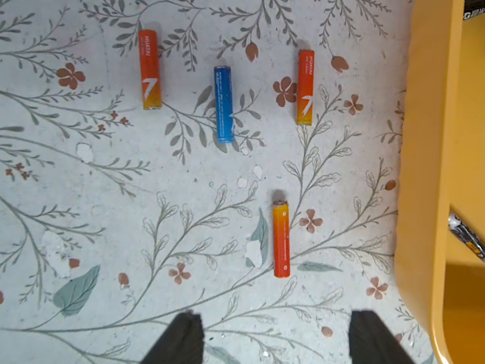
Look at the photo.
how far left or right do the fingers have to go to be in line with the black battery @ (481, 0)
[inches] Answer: Centering the tool tip on the black battery @ (481, 0) calls for a sideways translation of 5 in right.
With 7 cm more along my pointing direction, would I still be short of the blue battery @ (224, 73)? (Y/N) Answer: Y
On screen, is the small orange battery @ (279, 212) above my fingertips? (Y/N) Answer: Y.
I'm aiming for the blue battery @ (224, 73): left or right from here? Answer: Relative to my fingers, the blue battery @ (224, 73) is on my left.
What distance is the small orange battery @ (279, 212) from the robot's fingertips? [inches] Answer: The separation between the fingertips and the small orange battery @ (279, 212) measures 4 in.
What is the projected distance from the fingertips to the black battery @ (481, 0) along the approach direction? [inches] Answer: Along the gripper's pointing direction, the black battery @ (481, 0) lies ahead of the fingertips by 6 in.
